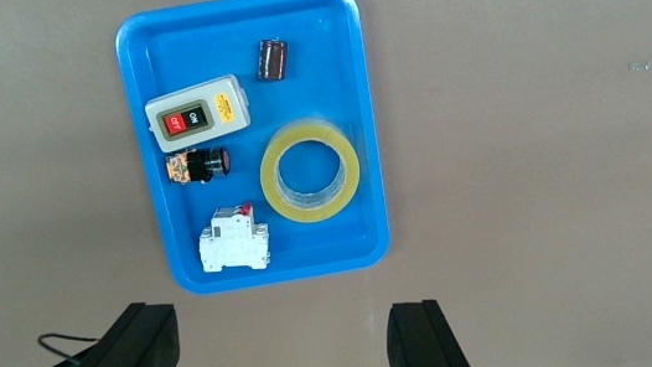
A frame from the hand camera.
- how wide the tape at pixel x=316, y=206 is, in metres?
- About 0.108 metres.
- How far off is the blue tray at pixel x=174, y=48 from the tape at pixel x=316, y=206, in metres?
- About 0.240 metres.
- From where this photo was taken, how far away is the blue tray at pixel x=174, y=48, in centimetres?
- About 54.2 centimetres.
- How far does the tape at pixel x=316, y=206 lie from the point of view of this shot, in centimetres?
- About 54.6 centimetres.
